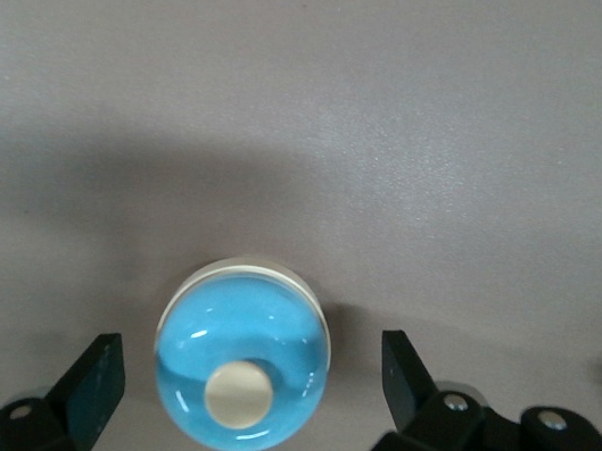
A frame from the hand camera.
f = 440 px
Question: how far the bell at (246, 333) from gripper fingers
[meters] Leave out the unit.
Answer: 0.032

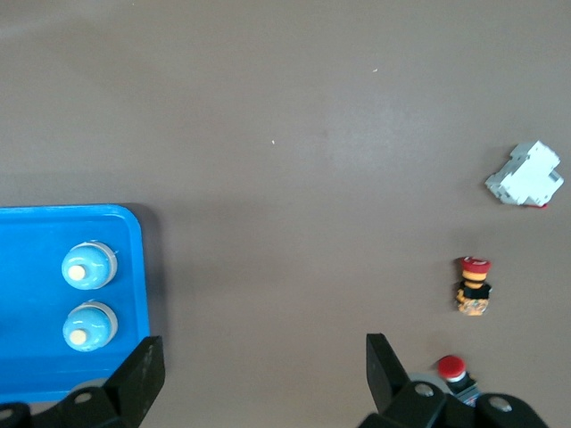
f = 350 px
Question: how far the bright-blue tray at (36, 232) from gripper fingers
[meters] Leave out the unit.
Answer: 0.446

